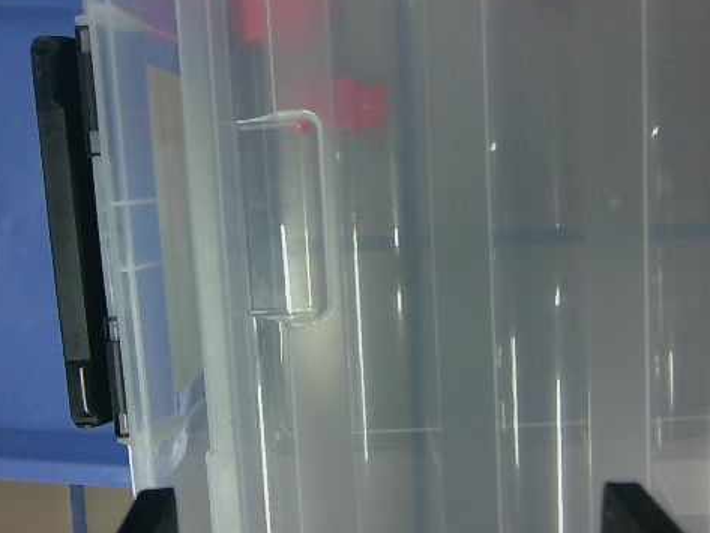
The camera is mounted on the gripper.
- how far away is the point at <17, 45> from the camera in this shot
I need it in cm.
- 44.1 cm
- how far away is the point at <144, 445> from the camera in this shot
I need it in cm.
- 29.6 cm
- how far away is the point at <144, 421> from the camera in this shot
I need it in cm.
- 29.6 cm
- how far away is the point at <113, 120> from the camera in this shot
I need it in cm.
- 28.2 cm
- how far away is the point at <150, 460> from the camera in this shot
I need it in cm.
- 29.8 cm
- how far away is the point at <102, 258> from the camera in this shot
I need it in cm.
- 29.3 cm
